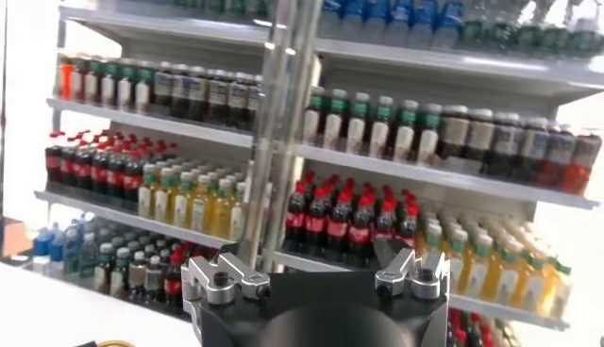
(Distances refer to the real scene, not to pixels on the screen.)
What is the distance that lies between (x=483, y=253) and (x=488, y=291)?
0.123 meters

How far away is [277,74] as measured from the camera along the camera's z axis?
851 millimetres

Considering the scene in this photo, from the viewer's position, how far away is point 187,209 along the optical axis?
109.0 cm

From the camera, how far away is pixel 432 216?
1061mm

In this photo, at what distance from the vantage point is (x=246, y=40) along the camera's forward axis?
39.94 inches

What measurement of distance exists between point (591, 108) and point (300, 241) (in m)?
1.147

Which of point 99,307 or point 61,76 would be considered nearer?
point 99,307

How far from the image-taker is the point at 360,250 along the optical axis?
38.81 inches

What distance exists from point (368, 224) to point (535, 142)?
1.735 ft

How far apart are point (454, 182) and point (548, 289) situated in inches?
15.81

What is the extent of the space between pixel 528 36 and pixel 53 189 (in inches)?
67.41

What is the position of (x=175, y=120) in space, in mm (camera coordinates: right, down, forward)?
(-461, -201, 1101)

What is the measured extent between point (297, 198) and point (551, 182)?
2.446 feet

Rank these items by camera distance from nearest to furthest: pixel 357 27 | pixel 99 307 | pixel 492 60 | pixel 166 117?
pixel 99 307
pixel 492 60
pixel 357 27
pixel 166 117

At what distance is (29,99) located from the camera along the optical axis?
1.970m

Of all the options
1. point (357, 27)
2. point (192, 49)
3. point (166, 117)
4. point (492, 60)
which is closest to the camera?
point (492, 60)

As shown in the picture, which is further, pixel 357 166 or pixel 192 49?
pixel 192 49

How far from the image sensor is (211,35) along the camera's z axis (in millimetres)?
1032

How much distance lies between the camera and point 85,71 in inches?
45.65

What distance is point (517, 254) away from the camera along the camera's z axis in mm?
894

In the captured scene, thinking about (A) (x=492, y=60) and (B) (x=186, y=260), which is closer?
(A) (x=492, y=60)

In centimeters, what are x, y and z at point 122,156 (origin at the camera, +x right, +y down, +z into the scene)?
(-67.1, -7.4, 113.8)

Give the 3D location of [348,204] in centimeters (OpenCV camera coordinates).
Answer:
(13.8, 8.6, 100.3)
